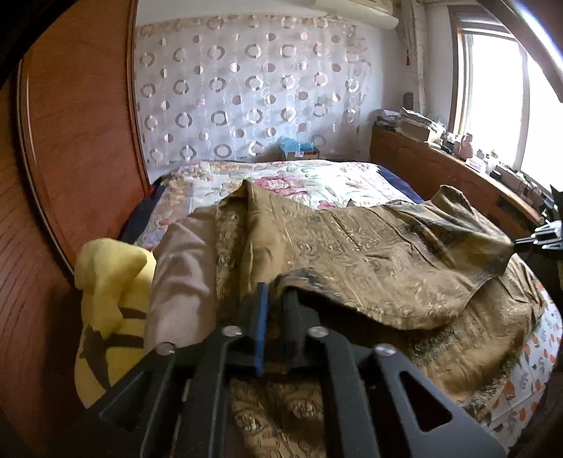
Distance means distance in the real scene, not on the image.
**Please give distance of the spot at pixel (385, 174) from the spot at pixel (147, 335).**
152.3cm

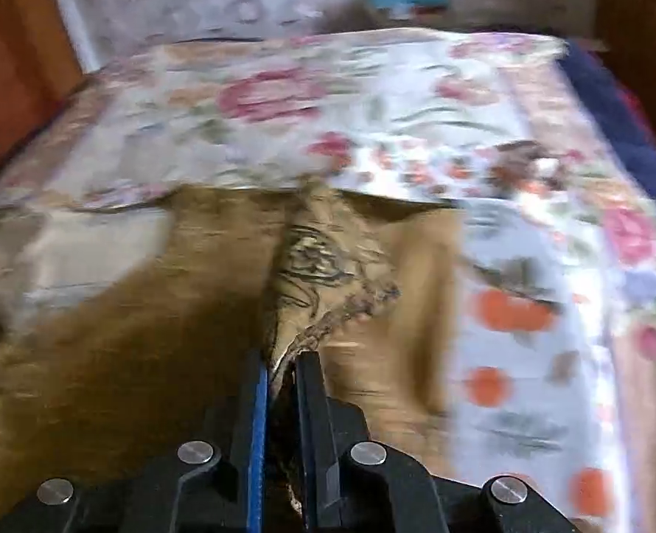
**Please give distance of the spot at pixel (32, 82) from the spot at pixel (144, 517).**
139.6cm

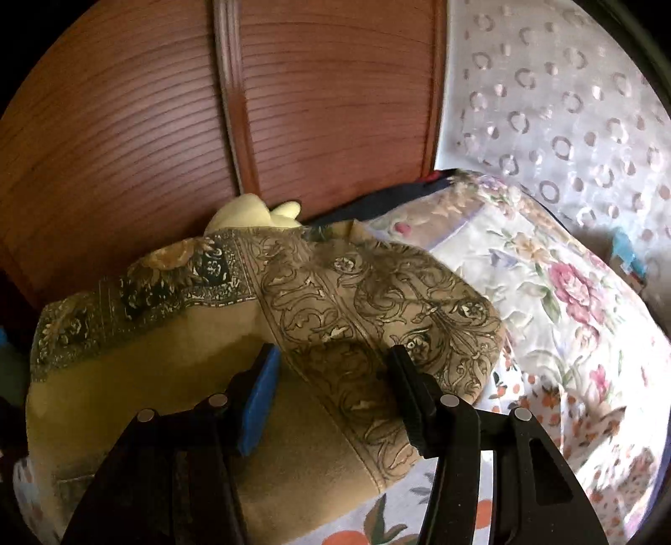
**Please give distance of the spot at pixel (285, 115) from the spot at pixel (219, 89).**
16.1cm

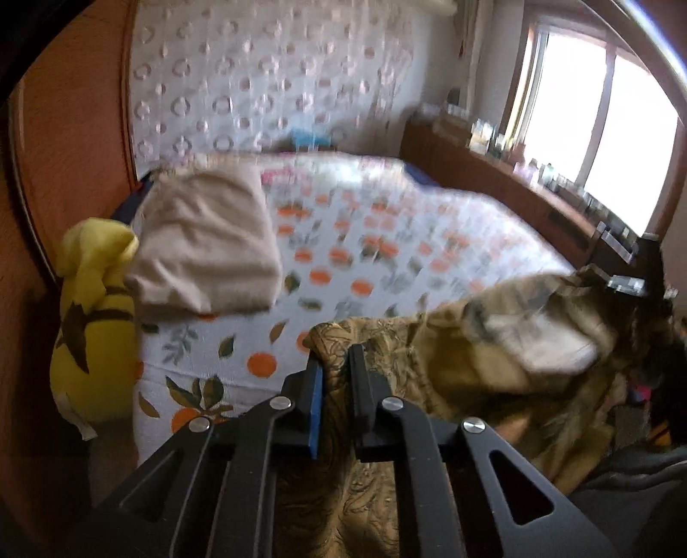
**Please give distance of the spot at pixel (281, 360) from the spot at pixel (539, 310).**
26.2cm

